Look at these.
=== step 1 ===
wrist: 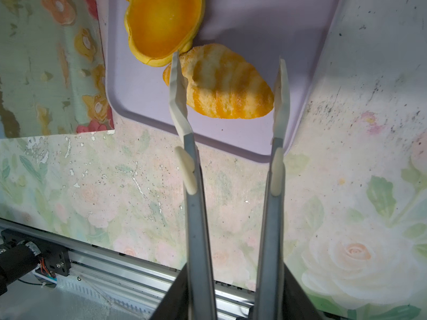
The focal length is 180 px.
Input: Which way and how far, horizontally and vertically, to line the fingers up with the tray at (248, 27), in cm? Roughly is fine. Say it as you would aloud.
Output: right by two centimetres; up by thirteen centimetres
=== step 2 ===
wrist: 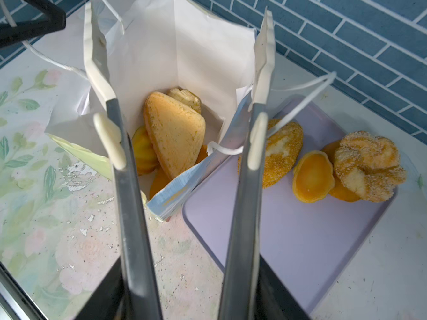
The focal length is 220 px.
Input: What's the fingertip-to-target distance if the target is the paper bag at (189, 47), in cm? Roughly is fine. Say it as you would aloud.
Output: twenty-five centimetres
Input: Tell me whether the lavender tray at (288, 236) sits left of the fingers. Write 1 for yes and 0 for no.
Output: 0
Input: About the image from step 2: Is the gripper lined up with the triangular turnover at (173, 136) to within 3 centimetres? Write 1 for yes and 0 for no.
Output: 0
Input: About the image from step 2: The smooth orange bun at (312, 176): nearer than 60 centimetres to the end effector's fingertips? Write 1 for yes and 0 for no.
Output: 1
